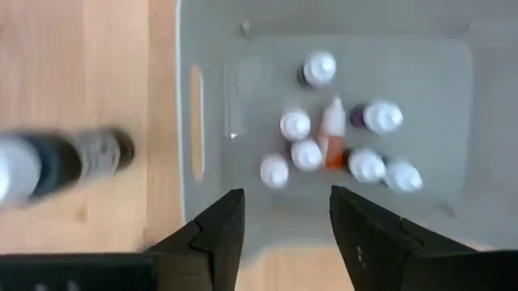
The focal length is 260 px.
Is the x-value of the small white-capped bottle at column 306, row 153 larger than that of the black-labelled bottle at column 74, row 158 in the image?
1) no
2) yes
2) yes
Rotating the image by a half turn, which half holds the black-labelled bottle at column 74, row 158, left or right?
1) right
2) left
1) right
